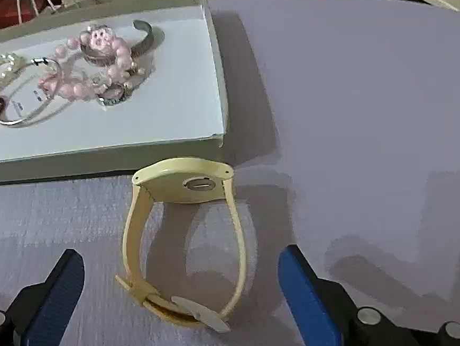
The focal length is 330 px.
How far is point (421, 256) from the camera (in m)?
0.137
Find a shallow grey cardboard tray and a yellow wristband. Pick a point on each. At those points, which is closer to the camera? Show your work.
Shallow grey cardboard tray: at (122, 159), depth ≈ 17.5 cm
Yellow wristband: at (177, 180), depth ≈ 14.8 cm
Depths: 14.8 < 17.5
Closer to the camera: yellow wristband
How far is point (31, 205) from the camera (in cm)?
18.5
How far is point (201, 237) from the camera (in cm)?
16.2
